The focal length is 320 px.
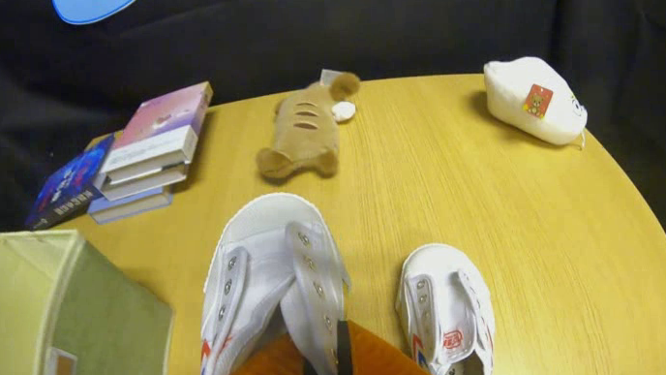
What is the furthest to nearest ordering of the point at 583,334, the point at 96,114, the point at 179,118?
1. the point at 96,114
2. the point at 179,118
3. the point at 583,334

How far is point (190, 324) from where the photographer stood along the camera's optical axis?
303 millimetres

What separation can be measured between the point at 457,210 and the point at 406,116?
0.786 ft

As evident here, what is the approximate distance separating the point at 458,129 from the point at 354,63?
0.334 m

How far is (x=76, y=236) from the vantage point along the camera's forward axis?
0.199 metres

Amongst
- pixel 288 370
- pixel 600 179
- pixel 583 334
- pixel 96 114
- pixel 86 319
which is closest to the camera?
pixel 288 370

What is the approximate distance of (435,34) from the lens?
0.639 meters

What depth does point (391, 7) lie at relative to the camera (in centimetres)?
58.5

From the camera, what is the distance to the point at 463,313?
0.218m

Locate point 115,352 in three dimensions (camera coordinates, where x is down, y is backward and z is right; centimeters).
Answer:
(16.5, -19.5, -19.4)

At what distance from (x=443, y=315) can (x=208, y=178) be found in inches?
16.30

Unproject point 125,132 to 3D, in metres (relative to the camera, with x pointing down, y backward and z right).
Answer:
(-0.116, -0.471, -0.368)

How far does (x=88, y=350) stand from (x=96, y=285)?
6.7cm

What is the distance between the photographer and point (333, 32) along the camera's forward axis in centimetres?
62.0

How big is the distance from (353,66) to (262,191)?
0.432 m

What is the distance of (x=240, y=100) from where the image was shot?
28.36 inches

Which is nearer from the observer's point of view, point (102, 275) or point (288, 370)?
point (288, 370)

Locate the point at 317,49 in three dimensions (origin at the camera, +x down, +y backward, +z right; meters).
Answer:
(-0.352, -0.648, -0.036)

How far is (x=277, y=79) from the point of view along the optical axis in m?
0.691

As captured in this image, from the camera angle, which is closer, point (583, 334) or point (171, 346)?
point (583, 334)

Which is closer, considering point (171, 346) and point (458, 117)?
point (171, 346)

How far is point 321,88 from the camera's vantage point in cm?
52.6

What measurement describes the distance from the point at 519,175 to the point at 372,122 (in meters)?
0.260
